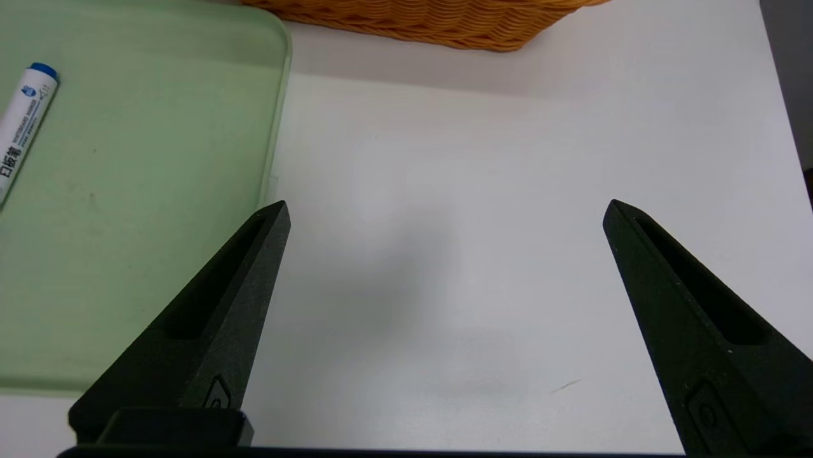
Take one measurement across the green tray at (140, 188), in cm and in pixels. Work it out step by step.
Real size ≈ 15.5 cm
Edges: (8, 196), (265, 196)
Size in the image = 265 - 8 = 257 px
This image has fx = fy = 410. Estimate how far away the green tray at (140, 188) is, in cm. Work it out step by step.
Distance from the camera = focal length · real size / size in the image = 410 · 15.5 / 257 = 24.7 cm
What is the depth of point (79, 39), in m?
0.292
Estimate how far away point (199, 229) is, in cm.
26.0
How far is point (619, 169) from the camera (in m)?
0.308
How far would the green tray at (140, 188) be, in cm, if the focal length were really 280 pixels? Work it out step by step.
Distance from the camera = focal length · real size / size in the image = 280 · 15.5 / 257 = 16.9 cm
